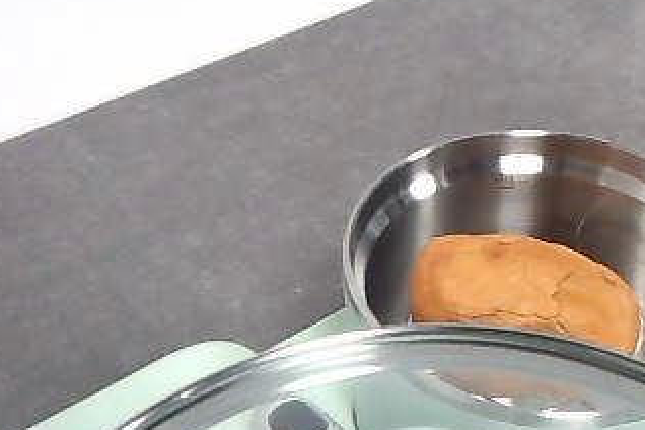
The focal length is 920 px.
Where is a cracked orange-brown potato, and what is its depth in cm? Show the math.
Pixel: (514, 280)
Edge pixels: (414, 270), (637, 303)
Apparent size = √((637 − 414)² + (303 − 270)²) = 225 px
Actual size ≈ 8.7 cm
Depth = focal length × actual size / apparent size = 920 × 8.7 / 225 = 35.6 cm
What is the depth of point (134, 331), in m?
0.51
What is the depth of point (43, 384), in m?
0.48
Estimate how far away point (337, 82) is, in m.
0.68
